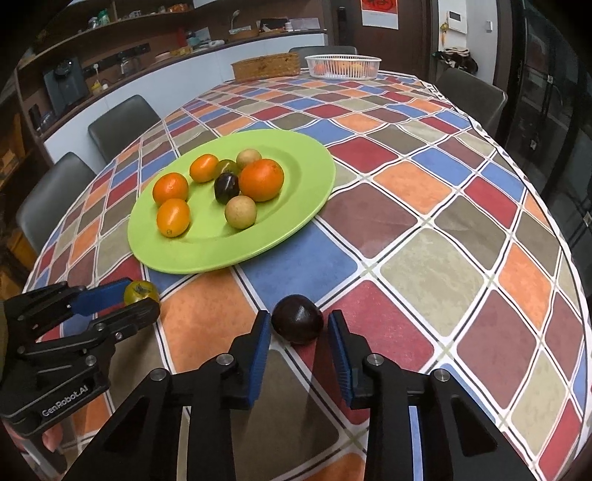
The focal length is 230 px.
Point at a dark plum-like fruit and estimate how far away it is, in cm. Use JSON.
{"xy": [298, 325], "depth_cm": 11.6}
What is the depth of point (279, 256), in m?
0.165
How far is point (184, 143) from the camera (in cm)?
33.9
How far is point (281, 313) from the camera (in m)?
0.120
